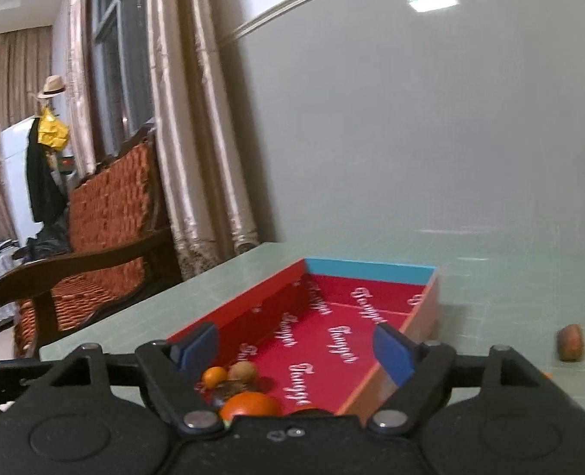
Can you tell how far the point at x=556, y=150 is from the camera?
a. 72.0 centimetres
b. 16.8 centimetres
c. 34.7 centimetres
d. 8.1 centimetres
c.
Along the viewing direction, how far away is the point at x=189, y=207?
a. 137.4 centimetres
b. 73.0 centimetres
c. 486.1 centimetres
d. 258.4 centimetres
b.
Between the point at x=246, y=51 and the point at x=50, y=229, which is nearer the lens?
a. the point at x=246, y=51
b. the point at x=50, y=229
a.
Is the point at x=155, y=448 in excess of 2 centimetres from the lens?
a. Yes
b. No
a.
How far into the scene is the point at x=95, y=283, counting from the camera?
a. 276.7 centimetres
b. 130.7 centimetres
b.
Depth of the point at x=282, y=179 from the viewer?
a. 298.7 centimetres
b. 73.9 centimetres
c. 600.3 centimetres
d. 148.6 centimetres
b.
